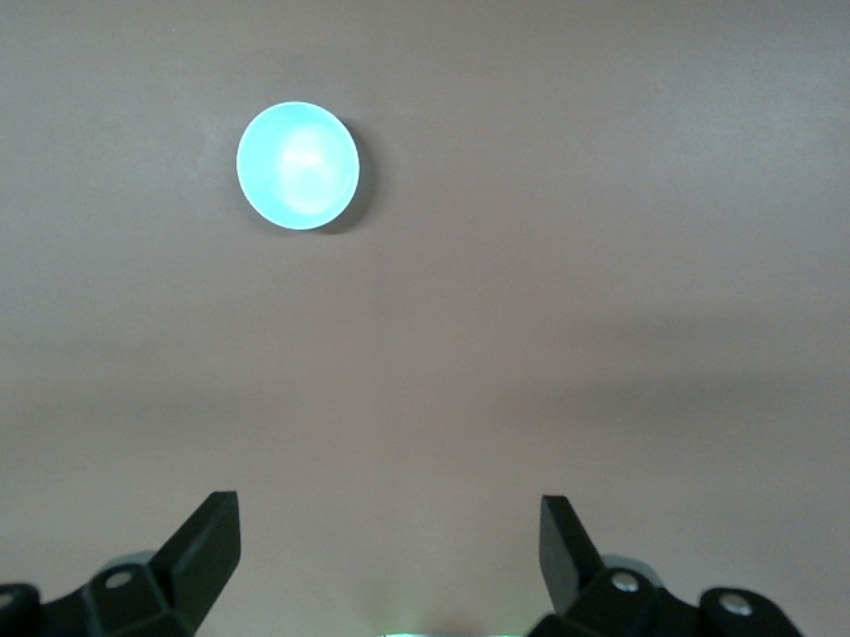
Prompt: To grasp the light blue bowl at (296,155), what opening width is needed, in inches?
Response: 4.7in

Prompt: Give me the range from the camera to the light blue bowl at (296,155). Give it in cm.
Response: 53.4cm

